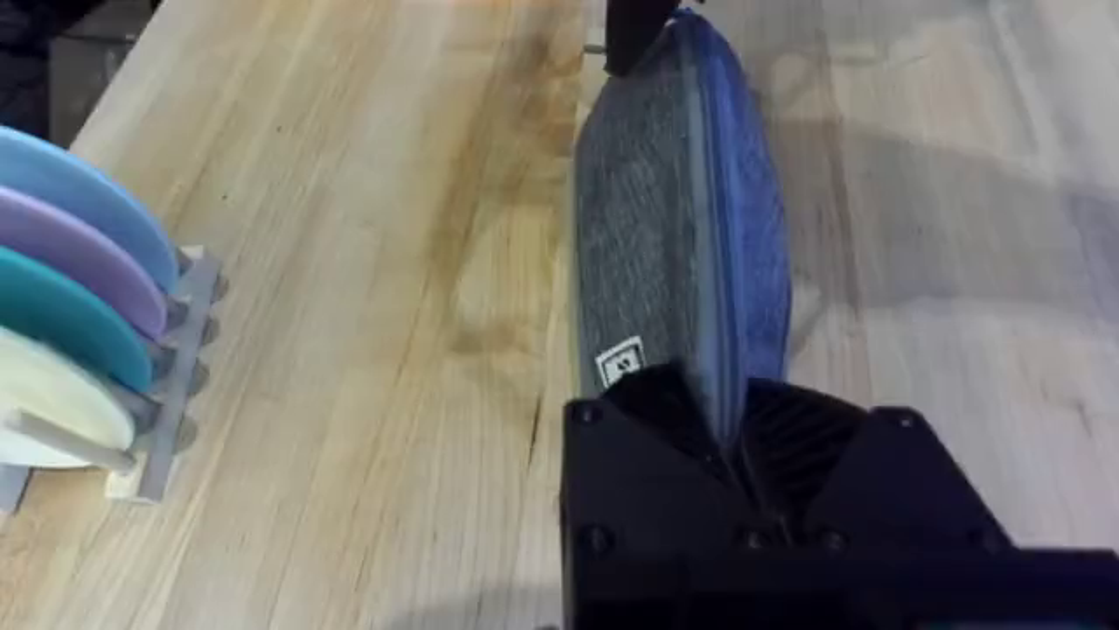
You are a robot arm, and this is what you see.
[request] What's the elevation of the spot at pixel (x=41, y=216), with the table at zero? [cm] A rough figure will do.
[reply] It's 10 centimetres up.
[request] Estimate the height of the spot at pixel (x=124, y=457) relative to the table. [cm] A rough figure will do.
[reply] Its height is 2 centimetres.
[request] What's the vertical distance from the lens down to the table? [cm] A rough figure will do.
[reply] It's 25 centimetres up.
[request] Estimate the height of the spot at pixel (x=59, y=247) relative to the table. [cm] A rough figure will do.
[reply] It's 9 centimetres up.
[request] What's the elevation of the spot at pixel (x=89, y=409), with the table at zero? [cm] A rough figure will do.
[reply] Its height is 6 centimetres.
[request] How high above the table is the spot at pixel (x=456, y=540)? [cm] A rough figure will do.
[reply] It's 0 centimetres up.
